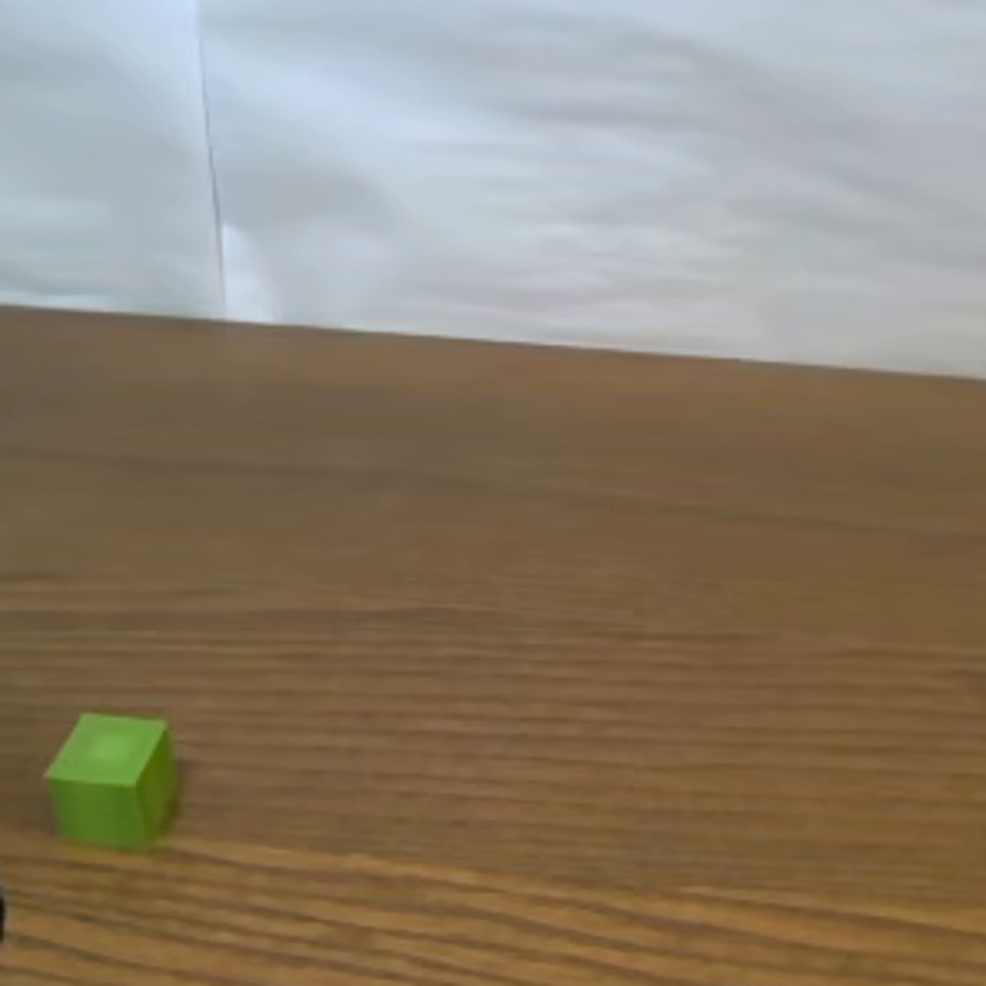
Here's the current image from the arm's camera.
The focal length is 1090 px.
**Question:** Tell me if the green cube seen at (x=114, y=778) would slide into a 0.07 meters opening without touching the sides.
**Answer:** yes

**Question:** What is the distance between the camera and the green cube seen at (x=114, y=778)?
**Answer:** 30.1 centimeters

